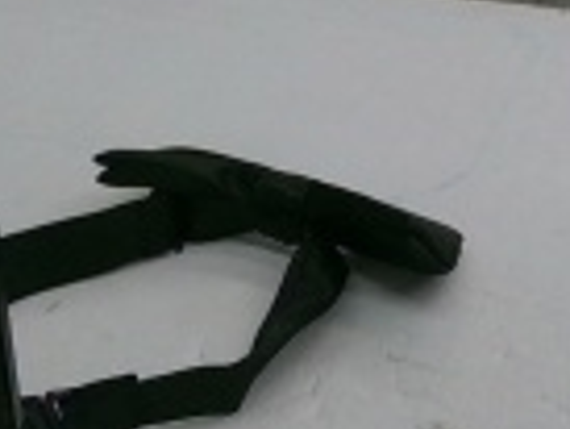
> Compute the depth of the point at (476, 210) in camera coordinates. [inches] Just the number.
10.3
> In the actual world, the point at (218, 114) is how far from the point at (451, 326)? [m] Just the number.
0.142
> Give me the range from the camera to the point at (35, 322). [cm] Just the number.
22.2
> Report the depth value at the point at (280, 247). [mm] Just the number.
248
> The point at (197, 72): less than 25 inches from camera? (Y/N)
Y
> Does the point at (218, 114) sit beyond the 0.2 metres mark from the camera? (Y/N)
Y
